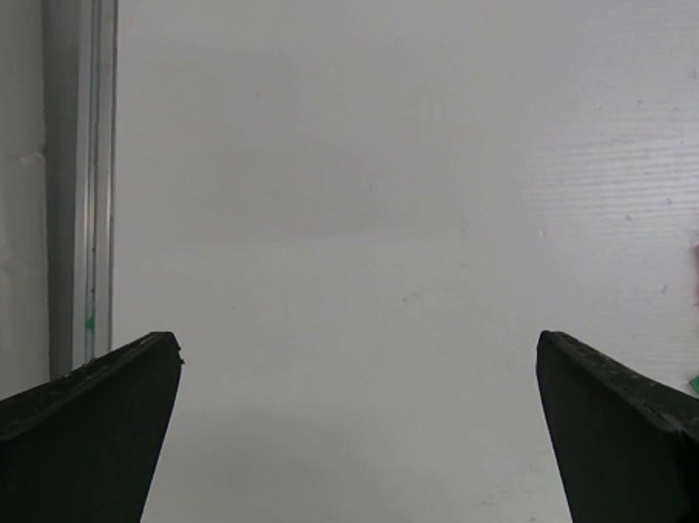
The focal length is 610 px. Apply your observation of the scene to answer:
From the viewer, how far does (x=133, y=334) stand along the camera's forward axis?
40.4 cm

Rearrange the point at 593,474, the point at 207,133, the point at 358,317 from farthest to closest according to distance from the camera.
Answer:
the point at 207,133 > the point at 358,317 > the point at 593,474

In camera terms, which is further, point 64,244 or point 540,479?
point 64,244

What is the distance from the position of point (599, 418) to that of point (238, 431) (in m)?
0.311

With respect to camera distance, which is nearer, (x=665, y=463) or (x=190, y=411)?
(x=665, y=463)

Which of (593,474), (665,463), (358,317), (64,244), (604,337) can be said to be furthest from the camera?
(64,244)

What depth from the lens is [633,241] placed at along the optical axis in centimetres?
34.0

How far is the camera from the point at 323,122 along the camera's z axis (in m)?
0.386

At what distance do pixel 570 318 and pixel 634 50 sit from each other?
0.531 ft

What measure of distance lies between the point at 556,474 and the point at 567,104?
21.7 centimetres

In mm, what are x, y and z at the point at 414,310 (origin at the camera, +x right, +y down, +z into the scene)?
(39, 30, 365)

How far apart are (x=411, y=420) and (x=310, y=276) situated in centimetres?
10.7

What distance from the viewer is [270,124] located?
39.3 cm

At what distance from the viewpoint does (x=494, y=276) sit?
0.356 metres

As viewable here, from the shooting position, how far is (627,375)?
106 mm

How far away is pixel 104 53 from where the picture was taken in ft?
1.405

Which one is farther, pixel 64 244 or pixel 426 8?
pixel 64 244

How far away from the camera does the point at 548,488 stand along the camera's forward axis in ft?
1.118

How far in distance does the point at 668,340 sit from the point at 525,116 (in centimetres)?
15.4

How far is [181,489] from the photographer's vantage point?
389 millimetres

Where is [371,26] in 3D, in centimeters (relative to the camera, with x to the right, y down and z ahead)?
(1.4, -14.8, 38.3)

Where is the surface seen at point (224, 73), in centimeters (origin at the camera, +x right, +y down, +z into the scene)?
(-8.2, -12.3, 40.3)

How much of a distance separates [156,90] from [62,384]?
13.45 inches
